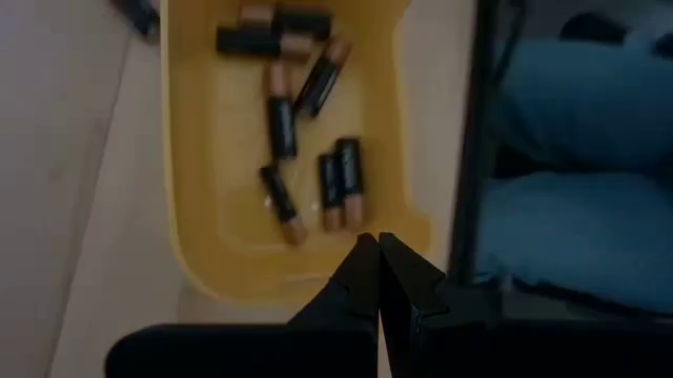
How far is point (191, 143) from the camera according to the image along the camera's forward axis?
0.167 metres

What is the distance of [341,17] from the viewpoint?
0.191 m

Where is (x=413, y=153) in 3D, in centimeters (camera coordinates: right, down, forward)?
(4.7, -2.4, 21.2)

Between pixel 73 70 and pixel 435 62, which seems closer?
pixel 73 70

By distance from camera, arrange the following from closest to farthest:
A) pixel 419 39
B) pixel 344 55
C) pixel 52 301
pixel 52 301 → pixel 344 55 → pixel 419 39

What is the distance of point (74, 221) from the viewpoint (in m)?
0.154

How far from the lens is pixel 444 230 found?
215mm

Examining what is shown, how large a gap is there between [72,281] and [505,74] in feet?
0.916

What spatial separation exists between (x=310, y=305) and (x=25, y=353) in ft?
0.526

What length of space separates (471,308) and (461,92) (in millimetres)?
196

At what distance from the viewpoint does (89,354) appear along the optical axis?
6.00 inches

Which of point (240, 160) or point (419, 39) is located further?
point (419, 39)

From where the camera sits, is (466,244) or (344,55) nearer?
(344,55)

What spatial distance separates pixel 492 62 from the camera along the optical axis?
0.770 ft

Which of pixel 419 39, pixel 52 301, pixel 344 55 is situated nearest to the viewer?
pixel 52 301

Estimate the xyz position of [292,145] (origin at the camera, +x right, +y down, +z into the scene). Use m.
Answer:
(-0.024, -0.024, 0.177)

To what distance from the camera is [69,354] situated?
15.0 centimetres

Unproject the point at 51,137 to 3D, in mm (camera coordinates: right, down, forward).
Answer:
(-131, -25, 154)

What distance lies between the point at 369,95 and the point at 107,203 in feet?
0.476

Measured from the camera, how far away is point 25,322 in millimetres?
146

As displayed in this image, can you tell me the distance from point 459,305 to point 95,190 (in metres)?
0.168

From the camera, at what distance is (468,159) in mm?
225

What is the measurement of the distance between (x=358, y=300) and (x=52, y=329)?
0.160 meters
